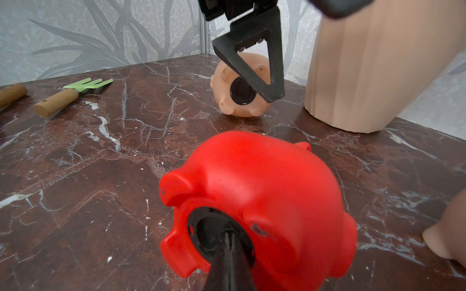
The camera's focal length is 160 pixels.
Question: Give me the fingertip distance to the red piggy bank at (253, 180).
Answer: It's 4.2 cm.

